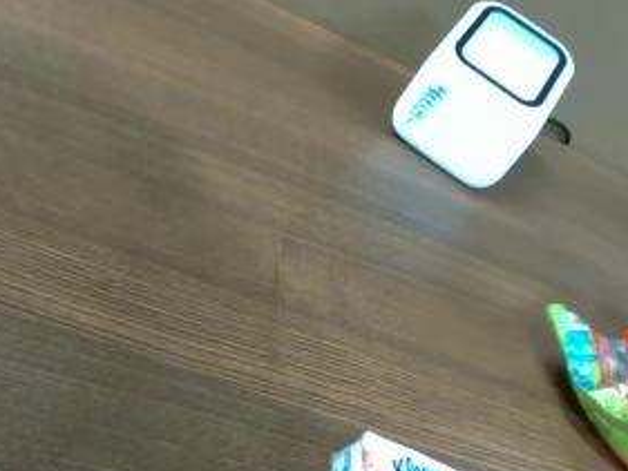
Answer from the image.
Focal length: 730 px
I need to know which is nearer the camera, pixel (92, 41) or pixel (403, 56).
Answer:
pixel (92, 41)
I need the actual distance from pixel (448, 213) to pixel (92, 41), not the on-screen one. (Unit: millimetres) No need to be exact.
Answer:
245
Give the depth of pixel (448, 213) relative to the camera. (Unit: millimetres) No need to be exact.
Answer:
475
